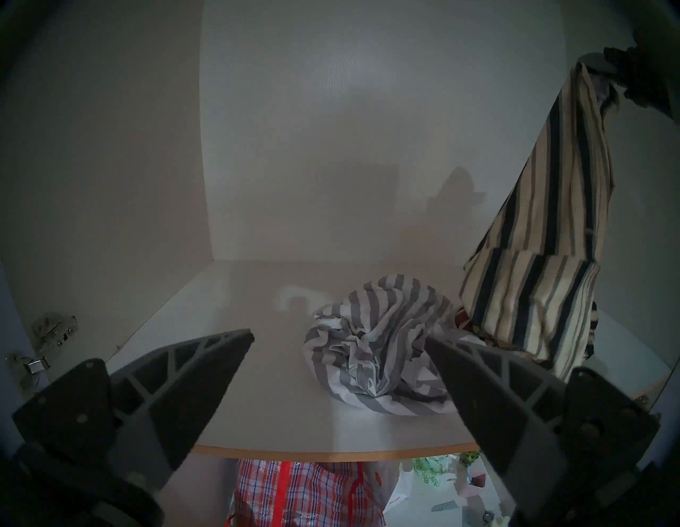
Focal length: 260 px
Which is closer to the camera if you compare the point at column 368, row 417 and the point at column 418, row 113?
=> point at column 368, row 417
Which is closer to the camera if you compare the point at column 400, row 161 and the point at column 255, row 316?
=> point at column 255, row 316
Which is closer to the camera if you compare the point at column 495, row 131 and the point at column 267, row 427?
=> point at column 267, row 427
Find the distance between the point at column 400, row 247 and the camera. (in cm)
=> 71
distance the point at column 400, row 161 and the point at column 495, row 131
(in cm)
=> 27
